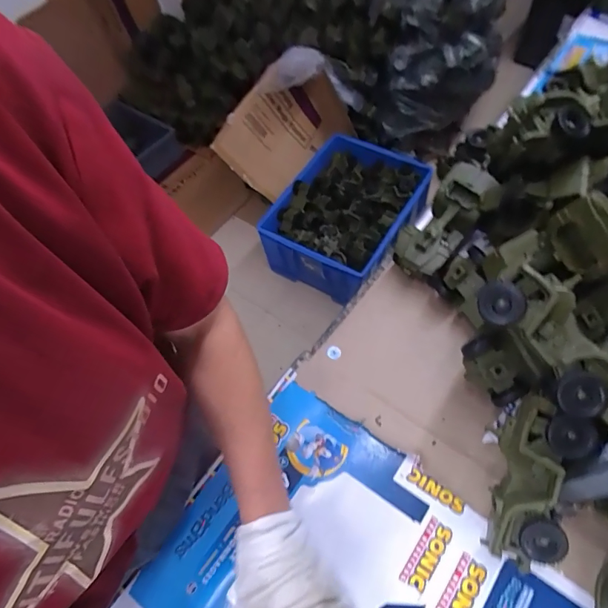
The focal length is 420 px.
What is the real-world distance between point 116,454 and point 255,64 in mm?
1810

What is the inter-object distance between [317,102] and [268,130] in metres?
0.210

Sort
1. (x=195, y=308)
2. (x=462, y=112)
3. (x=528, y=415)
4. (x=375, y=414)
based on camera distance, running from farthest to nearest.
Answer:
(x=462, y=112) > (x=375, y=414) > (x=528, y=415) > (x=195, y=308)

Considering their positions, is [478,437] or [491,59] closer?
[478,437]

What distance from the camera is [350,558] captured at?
473mm

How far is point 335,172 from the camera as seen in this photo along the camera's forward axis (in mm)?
1525

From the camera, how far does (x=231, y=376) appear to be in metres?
0.393

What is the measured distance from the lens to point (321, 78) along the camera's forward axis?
1.420 m

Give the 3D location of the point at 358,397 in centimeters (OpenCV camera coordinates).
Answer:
(7.9, 13.3, 57.0)

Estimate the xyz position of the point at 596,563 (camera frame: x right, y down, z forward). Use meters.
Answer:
(0.347, 0.307, 0.444)

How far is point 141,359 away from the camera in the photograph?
264mm

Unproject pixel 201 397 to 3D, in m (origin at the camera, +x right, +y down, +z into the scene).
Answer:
(-0.093, 0.088, 0.389)

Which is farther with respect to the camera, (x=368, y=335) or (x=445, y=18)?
(x=445, y=18)

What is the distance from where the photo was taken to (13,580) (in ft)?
0.716

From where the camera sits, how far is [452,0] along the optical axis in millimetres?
1298

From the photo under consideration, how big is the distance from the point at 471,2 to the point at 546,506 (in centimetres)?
146.7

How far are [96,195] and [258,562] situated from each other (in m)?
0.323

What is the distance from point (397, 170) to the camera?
1464 millimetres

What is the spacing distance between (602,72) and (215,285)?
80.1 centimetres

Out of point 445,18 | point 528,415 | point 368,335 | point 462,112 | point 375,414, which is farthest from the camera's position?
point 462,112

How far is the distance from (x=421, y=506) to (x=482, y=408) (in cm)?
15.5

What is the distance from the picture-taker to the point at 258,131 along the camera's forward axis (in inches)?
56.82

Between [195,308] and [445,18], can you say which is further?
[445,18]
